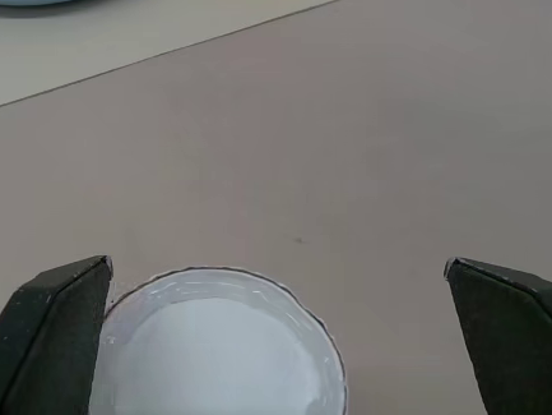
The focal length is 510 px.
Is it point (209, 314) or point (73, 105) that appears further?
point (73, 105)

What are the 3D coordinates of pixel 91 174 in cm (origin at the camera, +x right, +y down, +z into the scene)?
(-9.4, -1.7, 25.1)

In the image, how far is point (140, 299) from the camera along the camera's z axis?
107 millimetres

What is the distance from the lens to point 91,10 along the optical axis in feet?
1.18

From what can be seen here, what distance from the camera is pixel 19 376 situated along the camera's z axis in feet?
0.19

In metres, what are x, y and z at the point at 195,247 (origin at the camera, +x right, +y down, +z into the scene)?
(-0.036, 0.018, 0.224)

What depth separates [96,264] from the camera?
9.7 centimetres

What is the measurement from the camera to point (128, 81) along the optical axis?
308 millimetres

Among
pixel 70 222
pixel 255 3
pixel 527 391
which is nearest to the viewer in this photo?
pixel 527 391

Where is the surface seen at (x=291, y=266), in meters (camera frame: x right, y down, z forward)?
(0.006, 0.026, 0.220)

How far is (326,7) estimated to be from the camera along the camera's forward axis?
15.15 inches

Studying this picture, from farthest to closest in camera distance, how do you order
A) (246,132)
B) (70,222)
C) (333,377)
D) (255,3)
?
(255,3), (246,132), (70,222), (333,377)

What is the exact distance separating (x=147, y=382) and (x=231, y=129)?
0.664ft

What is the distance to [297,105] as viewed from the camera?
300 millimetres

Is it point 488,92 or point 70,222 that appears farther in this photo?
point 488,92

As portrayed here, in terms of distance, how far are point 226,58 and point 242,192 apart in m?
0.12

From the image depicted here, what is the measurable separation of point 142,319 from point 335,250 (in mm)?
136

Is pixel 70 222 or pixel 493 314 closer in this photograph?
pixel 493 314

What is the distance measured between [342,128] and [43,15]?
230 millimetres

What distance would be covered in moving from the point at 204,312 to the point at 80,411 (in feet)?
0.11

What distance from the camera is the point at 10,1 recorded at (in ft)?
1.11

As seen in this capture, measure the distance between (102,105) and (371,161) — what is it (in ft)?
0.51

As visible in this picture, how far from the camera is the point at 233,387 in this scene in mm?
96
